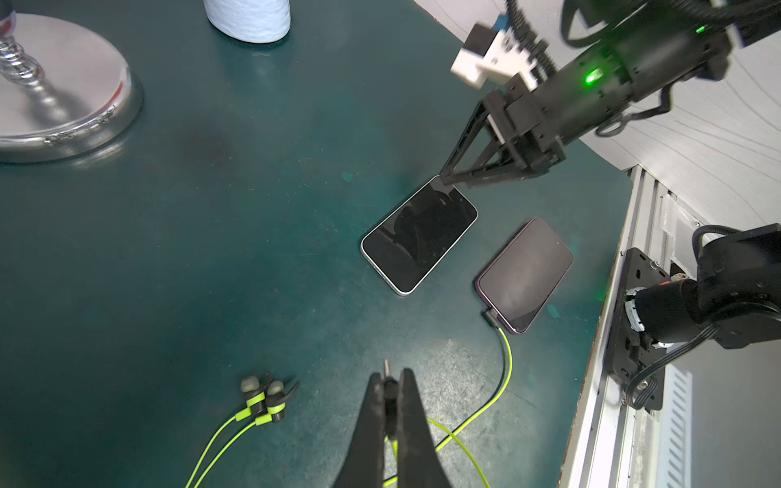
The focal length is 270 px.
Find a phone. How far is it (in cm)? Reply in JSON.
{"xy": [405, 246], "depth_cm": 29.6}
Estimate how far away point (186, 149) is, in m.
0.270
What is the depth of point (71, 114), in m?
0.230
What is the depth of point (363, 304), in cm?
26.0
